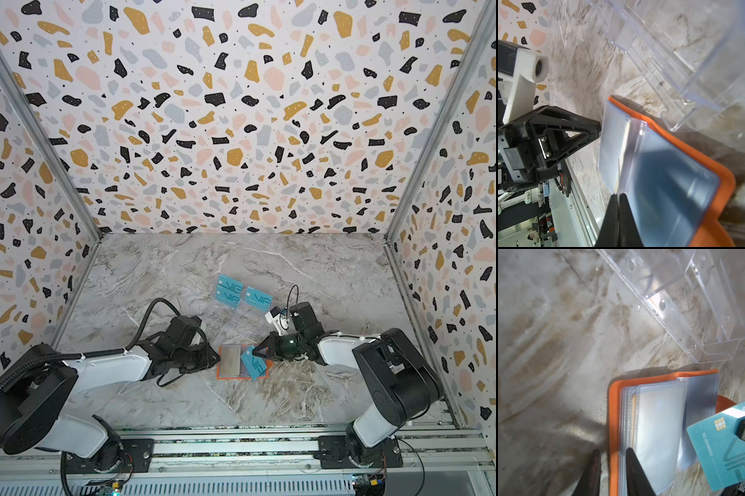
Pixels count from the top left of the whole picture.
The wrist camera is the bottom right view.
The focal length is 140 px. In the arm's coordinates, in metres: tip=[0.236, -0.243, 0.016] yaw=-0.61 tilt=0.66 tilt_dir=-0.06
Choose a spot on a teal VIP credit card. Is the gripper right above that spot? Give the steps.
Teal VIP credit card: at (725, 448)
Spot straight below the gripper: (607, 454)
Gap right in the picture ≈ 0.105 m
Gap up in the picture ≈ -0.013 m (as if seen from straight overhead; perspective puts the point's pixel above the landing spot)
Picture right, in the arm's axes = (cos(yaw), sin(yaw)) = (cos(-0.61), sin(-0.61)) = (0.820, -0.573)
Picture up, in the arm's axes = (-sin(yaw), cos(yaw)) = (0.573, 0.820)
Move = gap right * picture right + gap up * picture up = 0.105 * (0.820, -0.573) + (-0.013) * (0.573, 0.820) = (0.079, -0.071) m
Target = tip + move = (0.236, -0.243) + (0.079, -0.071) = (0.315, -0.314) m
Length of the move = sqrt(0.079^2 + (-0.071)^2) = 0.106 m
Lined up (within 0.02 m)? 0.106 >= 0.02, so no
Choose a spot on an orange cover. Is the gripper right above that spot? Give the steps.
Orange cover: at (613, 420)
Spot straight below the gripper: (607, 454)
Gap right in the picture ≈ 0.005 m
Gap up in the picture ≈ 0.023 m
Picture right, in the arm's axes = (cos(yaw), sin(yaw)) = (cos(-0.61), sin(-0.61)) = (0.820, -0.573)
Picture up, in the arm's axes = (-sin(yaw), cos(yaw)) = (0.573, 0.820)
Move = gap right * picture right + gap up * picture up = 0.005 * (0.820, -0.573) + 0.023 * (0.573, 0.820) = (0.017, 0.016) m
Target = tip + move = (0.236, -0.243) + (0.017, 0.016) = (0.253, -0.227) m
Length of the move = sqrt(0.017^2 + 0.016^2) = 0.023 m
Lined up (within 0.02 m)? 0.023 >= 0.02, so no
